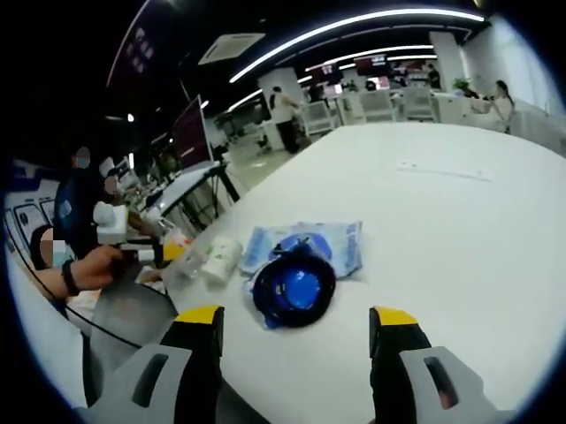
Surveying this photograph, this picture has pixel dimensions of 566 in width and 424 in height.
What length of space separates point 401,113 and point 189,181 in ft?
10.003

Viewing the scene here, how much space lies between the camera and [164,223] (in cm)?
30.5

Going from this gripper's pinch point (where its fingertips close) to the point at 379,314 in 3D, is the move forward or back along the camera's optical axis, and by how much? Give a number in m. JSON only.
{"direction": "back", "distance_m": 0.037}

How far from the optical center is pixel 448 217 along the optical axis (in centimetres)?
25.0

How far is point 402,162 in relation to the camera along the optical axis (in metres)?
0.457

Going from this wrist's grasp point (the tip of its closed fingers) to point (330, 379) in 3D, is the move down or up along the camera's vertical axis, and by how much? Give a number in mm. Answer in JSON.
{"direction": "down", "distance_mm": 119}

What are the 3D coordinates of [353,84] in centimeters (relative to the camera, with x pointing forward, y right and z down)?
(269.9, 115.8, -257.3)

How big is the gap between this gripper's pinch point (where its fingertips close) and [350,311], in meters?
0.119

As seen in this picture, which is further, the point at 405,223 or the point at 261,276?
the point at 405,223

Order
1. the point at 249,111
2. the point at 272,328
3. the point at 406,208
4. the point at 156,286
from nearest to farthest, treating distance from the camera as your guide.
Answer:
1. the point at 272,328
2. the point at 406,208
3. the point at 156,286
4. the point at 249,111

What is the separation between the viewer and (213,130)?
410.5 centimetres

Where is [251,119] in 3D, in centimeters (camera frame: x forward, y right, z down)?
(410.5, -99.3, -252.3)

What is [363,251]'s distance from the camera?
0.914 feet

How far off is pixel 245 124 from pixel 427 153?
4574 millimetres

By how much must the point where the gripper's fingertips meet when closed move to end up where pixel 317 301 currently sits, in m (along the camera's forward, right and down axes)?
(0.104, 0.024, 0.052)

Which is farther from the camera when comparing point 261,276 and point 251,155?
point 251,155

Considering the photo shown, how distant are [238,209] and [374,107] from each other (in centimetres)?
255.3

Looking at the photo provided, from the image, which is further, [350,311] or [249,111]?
[249,111]

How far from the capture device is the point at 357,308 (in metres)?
0.210

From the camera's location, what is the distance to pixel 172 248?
30.1 centimetres

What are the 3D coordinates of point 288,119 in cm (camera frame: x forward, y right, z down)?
(304.5, -5.1, -183.6)

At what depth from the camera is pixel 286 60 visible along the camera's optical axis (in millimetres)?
3206

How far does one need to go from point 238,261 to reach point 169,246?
0.144m

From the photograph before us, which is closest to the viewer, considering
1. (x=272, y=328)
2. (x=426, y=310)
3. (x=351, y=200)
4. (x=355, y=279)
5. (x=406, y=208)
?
(x=426, y=310)

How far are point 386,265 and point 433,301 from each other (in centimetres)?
9.2

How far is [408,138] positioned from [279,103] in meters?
2.927

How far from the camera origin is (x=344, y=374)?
0.147m
